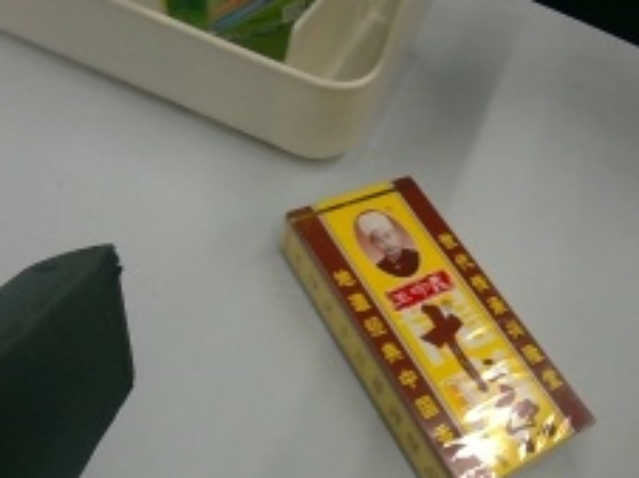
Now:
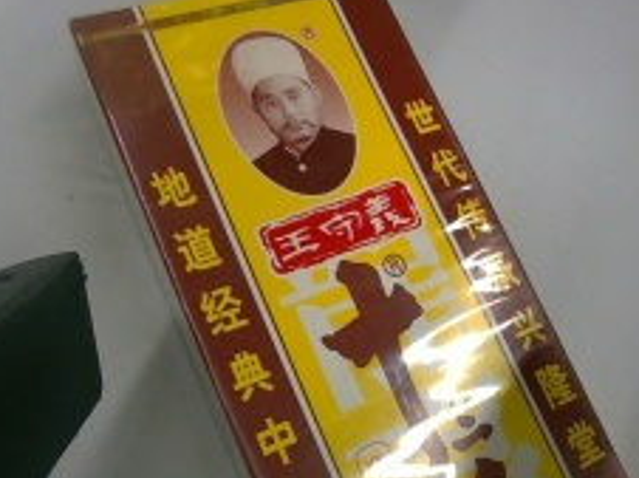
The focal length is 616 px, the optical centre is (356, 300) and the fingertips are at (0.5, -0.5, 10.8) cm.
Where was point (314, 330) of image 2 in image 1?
[416, 333]
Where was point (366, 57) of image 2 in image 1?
[417, 217]
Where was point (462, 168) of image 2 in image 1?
[470, 261]
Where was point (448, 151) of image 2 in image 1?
[462, 254]
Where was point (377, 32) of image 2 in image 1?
[420, 205]
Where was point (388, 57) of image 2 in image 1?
[427, 216]
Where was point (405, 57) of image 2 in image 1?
[435, 215]
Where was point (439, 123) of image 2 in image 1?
[456, 242]
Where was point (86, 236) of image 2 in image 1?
[288, 312]
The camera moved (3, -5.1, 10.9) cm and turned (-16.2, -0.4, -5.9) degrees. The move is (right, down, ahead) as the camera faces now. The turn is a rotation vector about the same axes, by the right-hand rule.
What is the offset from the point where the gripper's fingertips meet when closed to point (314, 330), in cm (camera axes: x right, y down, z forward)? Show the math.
In image 1: (416, 333)
Lens distortion: small
With the camera's turn undone = (416, 333) rotated by (16.2, 0.4, 5.9) degrees = (427, 163)
Disparity in y = 163 - 330 = -167 px
Pixels from centre = 163 - 300 = -137 px
Depth = (focal length × move down - pixels from centre × move ahead) / disparity = (616 × (-5.1) - (-137) × 10.9) / (-167) = (-3141.6 - (-1493.3)) / (-167) = -1648.3 / (-167) = 9.9 cm
Right of the camera = (x - centre x) × depth / focal length = (314 - 356) × 9.9 / 616 = -0.7 cm
Down from the camera = (y - centre y) × depth / focal length = (330 - 300) × 9.9 / 616 = 0.5 cm
From the fingertips = (right, down, depth) - fingertips = (-0.7, 0.5, 9.9) - (0.5, -0.5, 10.8) = (-1.2, 1.0, -0.9) cm
Is that point where the fingertips would close? yes
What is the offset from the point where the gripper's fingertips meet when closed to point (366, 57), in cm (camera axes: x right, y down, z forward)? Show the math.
In image 1: (417, 217)
Lens distortion: small
With the camera's turn undone = (417, 217) rotated by (16.2, 0.4, 5.9) degrees = (445, 35)
Disparity in x = 445 - 366 = 79 px
Pixels from centre = 445 - 356 = 89 px
Depth = (focal length × move right - pixels from centre × move ahead) / disparity = (616 × 3 - 89 × 10.9) / 79 = (1848 - 970.1) / 79 = 877.9 / 79 = 11.1 cm
Right of the camera = (x - centre x) × depth / focal length = (366 - 356) × 11.1 / 616 = 0.2 cm
Down from the camera = (y - centre y) × depth / focal length = (57 - 300) × 11.1 / 616 = -4.4 cm
From the fingertips = (right, down, depth) - fingertips = (0.2, -4.4, 11.1) - (0.5, -0.5, 10.8) = (-0.3, -3.9, 0.3) cm
Is that point where the fingertips would close? no
